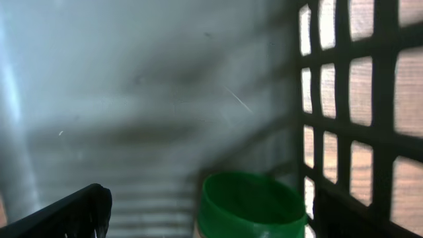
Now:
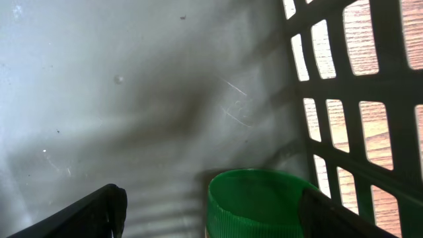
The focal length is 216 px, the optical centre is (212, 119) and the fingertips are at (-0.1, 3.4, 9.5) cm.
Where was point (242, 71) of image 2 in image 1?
[252, 90]
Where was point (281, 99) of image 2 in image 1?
[283, 122]
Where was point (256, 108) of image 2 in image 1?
[259, 125]
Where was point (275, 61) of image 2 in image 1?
[284, 87]
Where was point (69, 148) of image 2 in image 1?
[81, 133]
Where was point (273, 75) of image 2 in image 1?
[280, 98]
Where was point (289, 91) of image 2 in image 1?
[292, 116]
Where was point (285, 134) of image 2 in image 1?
[282, 154]
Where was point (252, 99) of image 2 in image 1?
[257, 117]
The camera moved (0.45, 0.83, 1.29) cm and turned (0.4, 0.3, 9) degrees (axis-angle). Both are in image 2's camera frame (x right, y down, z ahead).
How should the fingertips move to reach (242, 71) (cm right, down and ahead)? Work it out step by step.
Match in image 1: (252, 90)
Lens distortion: small
Without the rotation = (252, 90) rotated by (-0.4, -0.3, -9) degrees = (246, 86)
Shift in y = 86 - 71 = 15 px
Pixels from centre = 86 - 119 = -33 px
Depth = (focal length * move down - pixels from centre * move ahead) / shift = (216 * 0.83 - (-33) * 1.29) / 15 = (179.28 - (-42.57)) / 15 = 221.85 / 15 = 14.8 cm
Right of the camera = (x - centre x) * depth / focal length = (242 - 212) * 14.8 / 216 = 2.1 cm
Down from the camera = (y - centre y) * depth / focal length = (71 - 119) * 14.8 / 216 = -3.3 cm
Offset = (right, down, depth) - fingertips = (2.1, -3.3, 14.8) - (-0.1, 3.4, 9.5) = (2.2, -6.7, 5.3) cm
Would closing now pinch that exact spot? no
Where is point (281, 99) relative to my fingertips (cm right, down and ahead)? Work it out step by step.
Match in image 1: (283, 122)
Lens distortion: small
Without the rotation = (283, 122) rotated by (-0.4, -0.3, -9) degrees = (281, 112)
Shift in y = 112 - 99 = 13 px
Pixels from centre = 112 - 119 = -7 px
Depth = (focal length * move down - pixels from centre * move ahead) / shift = (216 * 0.83 - (-7) * 1.29) / 13 = (179.28 - (-9.03)) / 13 = 188.31 / 13 = 14.5 cm
Right of the camera = (x - centre x) * depth / focal length = (281 - 212) * 14.5 / 216 = 4.6 cm
Down from the camera = (y - centre y) * depth / focal length = (99 - 119) * 14.5 / 216 = -1.3 cm
Offset = (right, down, depth) - fingertips = (4.6, -1.3, 14.5) - (-0.1, 3.4, 9.5) = (4.7, -4.7, 5.0) cm
Would closing now pinch that exact spot? no
